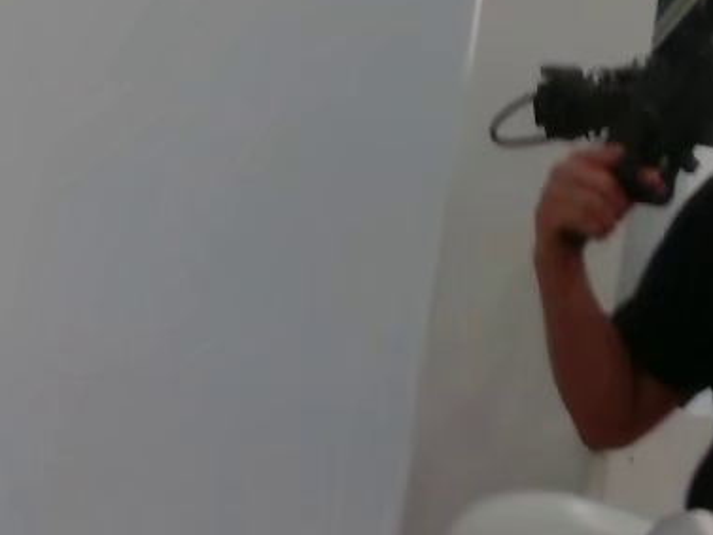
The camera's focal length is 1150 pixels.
1. Which of the point at (435, 460) or the point at (307, 195) is the shorter distance from the camera?
point at (307, 195)
2. Which of the point at (447, 448) or the point at (328, 403) is the shorter distance from the camera?
point at (328, 403)
3. Which of the point at (63, 333) or the point at (583, 17) is the shorter distance from the camera?
point at (63, 333)
4. Between the point at (297, 237) and the point at (447, 448), how far is it? (Unit: cm) Digits only.
54.7
5. distance from camera to the point at (297, 237)? (Unit: cm) Digits only.
78.7
